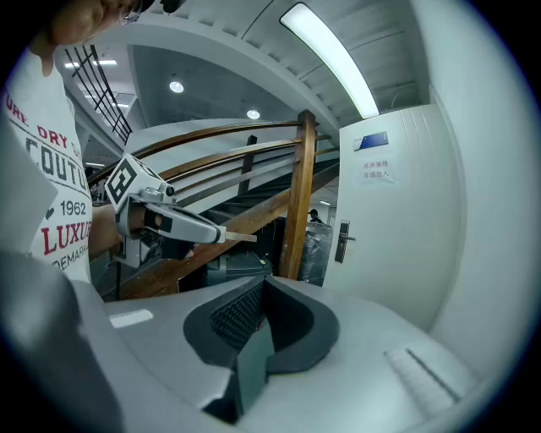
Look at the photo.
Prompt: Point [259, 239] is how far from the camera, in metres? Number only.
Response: 1.65

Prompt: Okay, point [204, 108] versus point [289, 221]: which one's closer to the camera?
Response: point [289, 221]

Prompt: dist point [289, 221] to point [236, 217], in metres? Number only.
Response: 0.55

